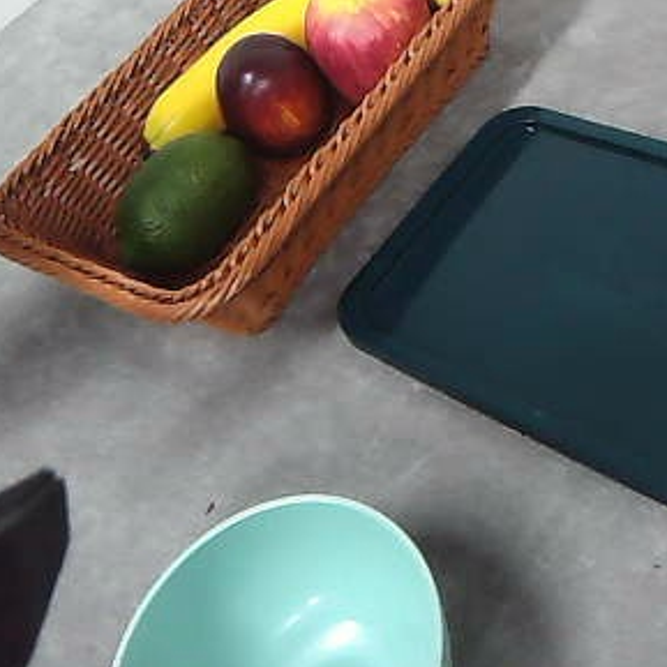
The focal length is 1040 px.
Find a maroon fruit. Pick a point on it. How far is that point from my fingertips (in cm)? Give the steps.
Where the fingertips would meet: at (455, 500), depth ~ 12.3 cm
Maroon fruit: at (273, 88), depth ~ 54.3 cm
Forward = object depth - fingertip depth = 54.3 - 12.3 = 42.0 cm
Right of the fingertips ~ -9.2 cm
Down from the fingertips ~ -11.4 cm
Total distance = sqrt(forward**2 + right**2 + down**2) = sqrt(42.0**2 + (-9.2)**2 + (-11.4)**2) = 44.5 cm
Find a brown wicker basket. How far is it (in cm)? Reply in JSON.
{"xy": [63, 174], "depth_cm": 57.9}
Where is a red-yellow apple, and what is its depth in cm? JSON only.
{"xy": [363, 24], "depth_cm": 53.9}
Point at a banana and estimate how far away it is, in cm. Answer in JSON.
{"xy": [188, 100], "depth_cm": 57.8}
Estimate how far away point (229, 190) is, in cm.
52.8
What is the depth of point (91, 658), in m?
0.43
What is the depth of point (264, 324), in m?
0.51
